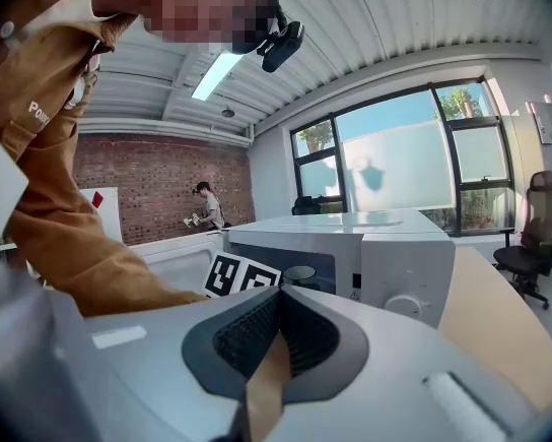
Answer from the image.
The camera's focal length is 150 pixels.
Q1. In this image, is the spot at 193,127 over 1.3 metres away from the camera? (Y/N)
A1. Y

Q2. Can you tell how far the spot at 184,221 is from the camera?
A2. It's about 2.54 metres away.

Q3. Which of these is closer to the viewer: the spot at 349,207 or the spot at 243,177?
A3. It looks like the spot at 349,207 is nearer.

Q4. distance the spot at 349,207 and the spot at 220,135
A4. 2.71 metres or so.

